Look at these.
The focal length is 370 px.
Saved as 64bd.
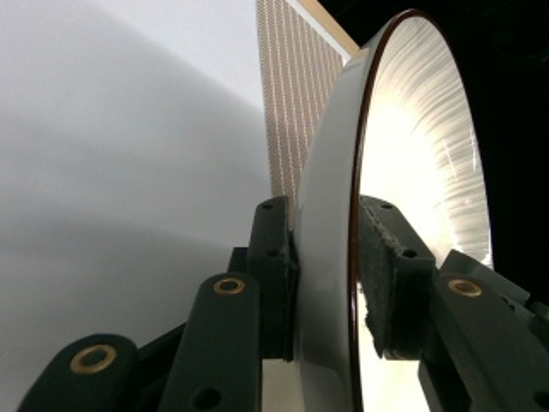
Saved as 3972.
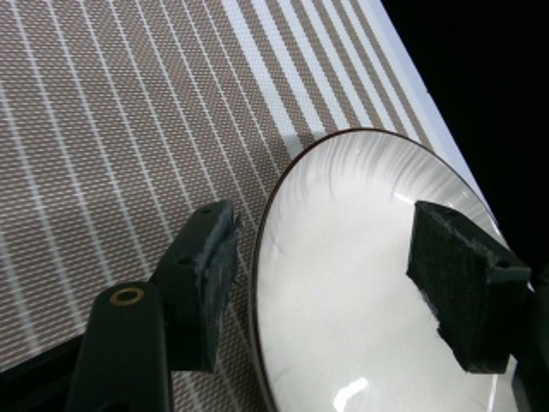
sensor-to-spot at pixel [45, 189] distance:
13.4 centimeters.
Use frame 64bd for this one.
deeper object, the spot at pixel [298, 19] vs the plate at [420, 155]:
The spot at pixel [298, 19].
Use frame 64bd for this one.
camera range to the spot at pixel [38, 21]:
16.6 centimeters.
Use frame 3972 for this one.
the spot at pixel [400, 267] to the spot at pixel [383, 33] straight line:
19.9 centimeters.
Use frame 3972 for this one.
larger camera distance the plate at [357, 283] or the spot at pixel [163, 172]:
The plate at [357, 283].
